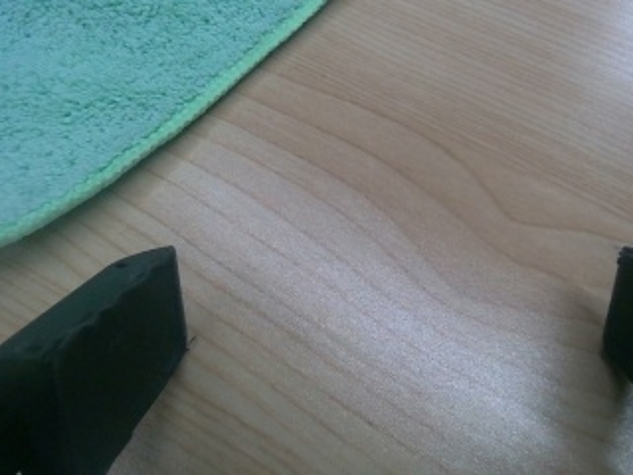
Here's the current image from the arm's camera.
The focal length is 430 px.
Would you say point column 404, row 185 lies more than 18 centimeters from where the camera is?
Nope
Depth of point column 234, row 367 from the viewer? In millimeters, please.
Approximately 95 millimeters
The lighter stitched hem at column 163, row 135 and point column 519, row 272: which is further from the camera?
The lighter stitched hem at column 163, row 135
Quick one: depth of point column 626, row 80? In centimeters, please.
Approximately 12.3 centimeters
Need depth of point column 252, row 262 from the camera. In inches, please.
Approximately 4.2 inches
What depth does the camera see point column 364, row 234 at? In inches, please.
Approximately 4.2 inches
